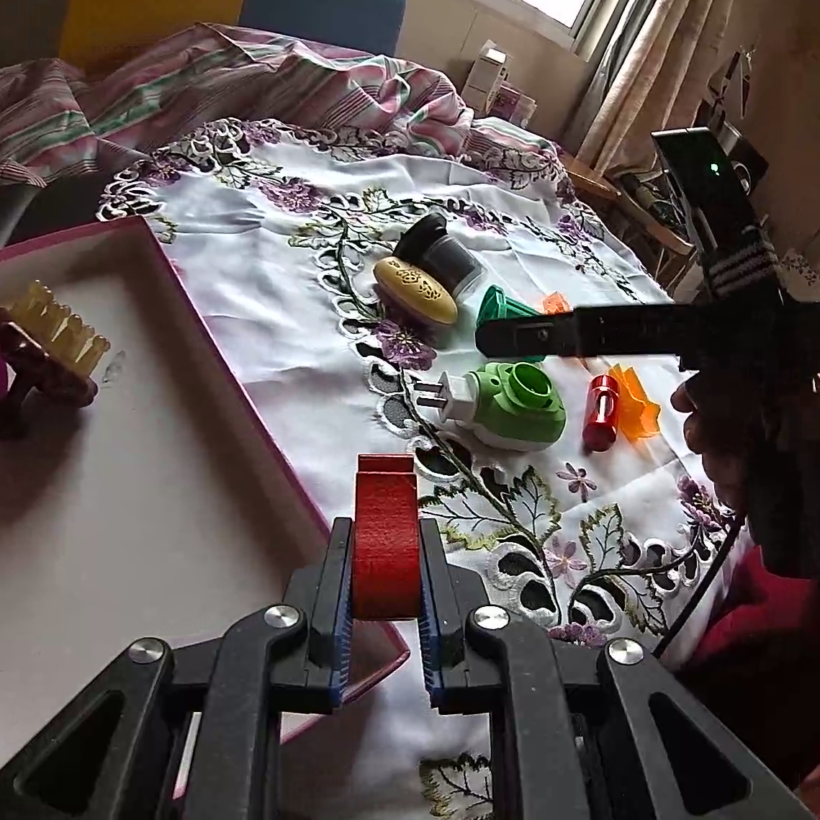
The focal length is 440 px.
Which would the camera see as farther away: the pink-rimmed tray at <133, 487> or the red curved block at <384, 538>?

the pink-rimmed tray

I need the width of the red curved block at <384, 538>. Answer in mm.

16 mm

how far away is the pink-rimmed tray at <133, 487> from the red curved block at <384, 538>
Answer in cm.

12.2 cm

